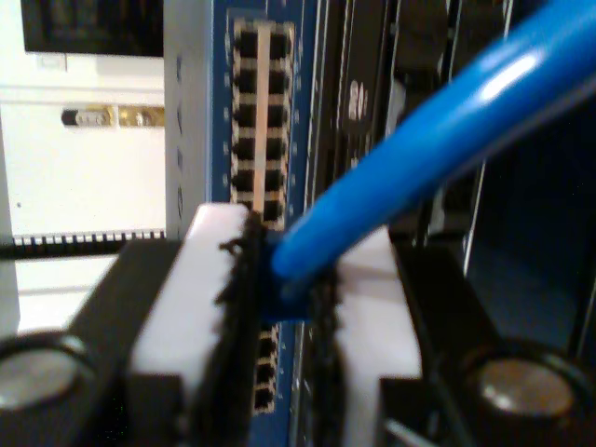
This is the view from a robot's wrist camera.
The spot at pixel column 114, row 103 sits 89.4 in from the camera.
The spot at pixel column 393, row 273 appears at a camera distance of 3.3 in.
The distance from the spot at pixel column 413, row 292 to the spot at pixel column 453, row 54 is 8.0 in.
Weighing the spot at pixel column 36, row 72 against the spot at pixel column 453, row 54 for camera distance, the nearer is the spot at pixel column 453, row 54.
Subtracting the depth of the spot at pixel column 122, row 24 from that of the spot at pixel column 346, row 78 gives -74.1 in.
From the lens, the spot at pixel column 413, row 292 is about 3.1 in away.
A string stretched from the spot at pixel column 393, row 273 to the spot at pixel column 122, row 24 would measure 89.7 in.
